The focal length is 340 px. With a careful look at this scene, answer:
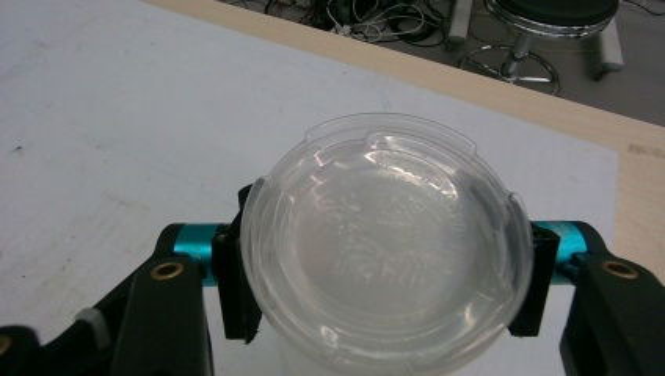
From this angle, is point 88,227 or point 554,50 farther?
point 554,50

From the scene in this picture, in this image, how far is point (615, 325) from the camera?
0.053 m

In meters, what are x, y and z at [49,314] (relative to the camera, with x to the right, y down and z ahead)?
(-0.193, 0.086, 0.231)

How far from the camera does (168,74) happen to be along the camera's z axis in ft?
1.223

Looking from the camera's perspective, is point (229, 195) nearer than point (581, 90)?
Yes

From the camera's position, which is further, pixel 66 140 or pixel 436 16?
pixel 436 16

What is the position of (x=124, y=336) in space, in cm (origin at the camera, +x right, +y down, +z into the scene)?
(-3.1, 2.2, 5.1)

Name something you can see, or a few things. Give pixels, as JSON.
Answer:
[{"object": "lidded clear container", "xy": [385, 259]}]

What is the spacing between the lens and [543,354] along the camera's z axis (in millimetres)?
214

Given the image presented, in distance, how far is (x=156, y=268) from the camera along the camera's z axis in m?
0.067

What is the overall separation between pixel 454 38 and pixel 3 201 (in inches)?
59.84

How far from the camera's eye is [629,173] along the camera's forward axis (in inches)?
11.49

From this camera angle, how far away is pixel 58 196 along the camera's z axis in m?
0.285

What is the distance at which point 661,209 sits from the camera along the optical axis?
10.66 inches

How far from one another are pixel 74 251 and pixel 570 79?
1.643 metres

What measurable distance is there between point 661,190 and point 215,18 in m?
0.530

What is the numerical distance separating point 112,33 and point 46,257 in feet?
0.992

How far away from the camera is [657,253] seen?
9.80 inches
